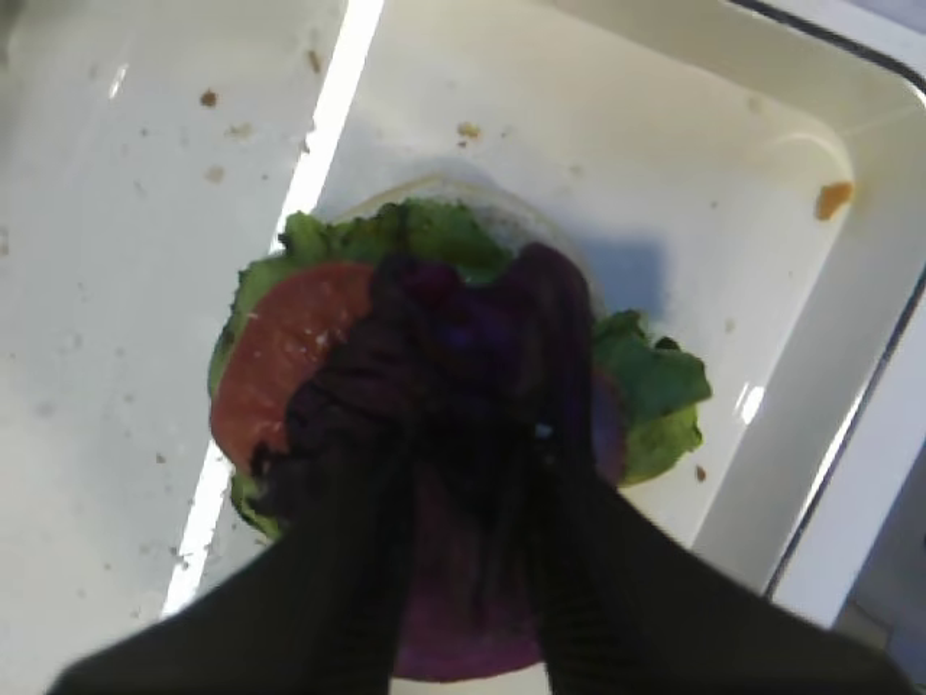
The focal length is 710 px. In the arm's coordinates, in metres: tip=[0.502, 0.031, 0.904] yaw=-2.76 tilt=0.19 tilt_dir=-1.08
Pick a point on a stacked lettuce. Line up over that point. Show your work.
Stacked lettuce: at (650, 385)
Where the gripper would land: (470, 478)
Offset right in the picture ~ 0.037 m
Offset up in the picture ~ 0.009 m
Picture right, in the arm's axes = (cos(yaw), sin(yaw)) = (cos(-2.76), sin(-2.76)) = (-0.928, -0.372)
Picture up, in the arm's axes = (-sin(yaw), cos(yaw)) = (0.372, -0.928)
Move = offset right * picture right + offset up * picture up = 0.037 * (-0.928, -0.372) + 0.009 * (0.372, -0.928) = (-0.031, -0.022) m
Goal = tip + move = (0.502, 0.031) + (-0.031, -0.022) = (0.471, 0.009) m
Length of the move = sqrt((-0.031)**2 + (-0.022)**2) = 0.038 m
Lined up before moving (within 0.02 m)? 0.038 >= 0.02, so no
